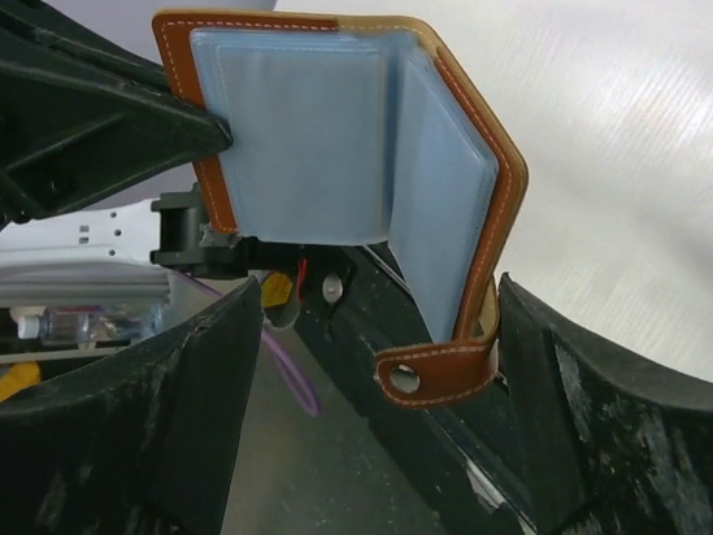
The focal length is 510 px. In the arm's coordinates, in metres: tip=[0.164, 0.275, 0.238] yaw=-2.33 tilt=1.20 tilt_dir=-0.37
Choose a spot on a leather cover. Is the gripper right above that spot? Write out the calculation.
Leather cover: pixel (457, 366)
Spot straight below the gripper: (438, 295)
Gap right in the picture ≈ 0.021 m
Gap up in the picture ≈ -0.020 m
Picture right, in the arm's axes = (cos(yaw), sin(yaw)) = (cos(-2.33), sin(-2.33)) = (-0.688, -0.725)
Picture up, in the arm's axes = (-sin(yaw), cos(yaw)) = (0.725, -0.688)
Move = gap right * picture right + gap up * picture up = 0.021 * (-0.688, -0.725) + (-0.020) * (0.725, -0.688) = (-0.029, -0.001) m
Goal = tip + move = (0.164, 0.275) + (-0.029, -0.001) = (0.135, 0.274) m
Distance to move = sqrt((-0.029)^2 + (-0.001)^2) = 0.029 m
Lined up (within 0.02 m)? 0.029 >= 0.02, so no
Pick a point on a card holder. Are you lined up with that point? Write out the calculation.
Card holder: pixel (368, 142)
Spot straight below the gripper: (438, 295)
Gap right in the picture ≈ -0.022 m
Gap up in the picture ≈ 0.055 m
Picture right, in the arm's axes = (cos(yaw), sin(yaw)) = (cos(-2.33), sin(-2.33)) = (-0.688, -0.725)
Picture up, in the arm's axes = (-sin(yaw), cos(yaw)) = (0.725, -0.688)
Move = gap right * picture right + gap up * picture up = -0.022 * (-0.688, -0.725) + 0.055 * (0.725, -0.688) = (0.055, -0.022) m
Goal = tip + move = (0.164, 0.275) + (0.055, -0.022) = (0.219, 0.253) m
Distance to move = sqrt(0.055^2 + (-0.022)^2) = 0.059 m
Lined up (within 0.02 m)? 0.059 >= 0.02, so no
